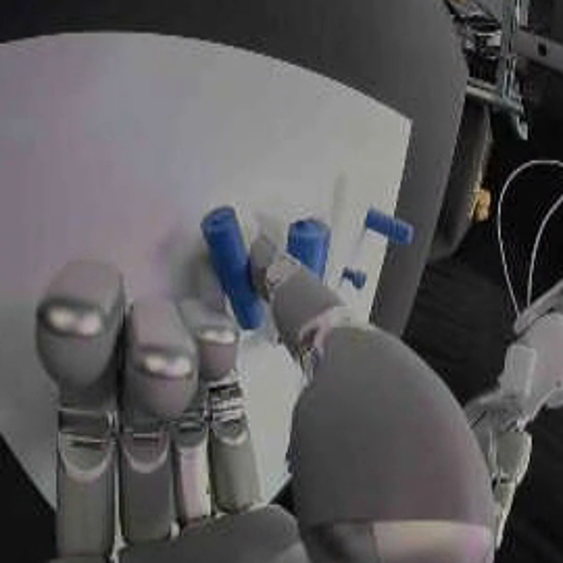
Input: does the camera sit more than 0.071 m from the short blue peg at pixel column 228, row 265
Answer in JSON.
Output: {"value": true}
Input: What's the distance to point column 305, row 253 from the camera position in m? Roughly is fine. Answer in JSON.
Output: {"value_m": 0.15}
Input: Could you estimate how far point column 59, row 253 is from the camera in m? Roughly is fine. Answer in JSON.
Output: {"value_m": 0.08}
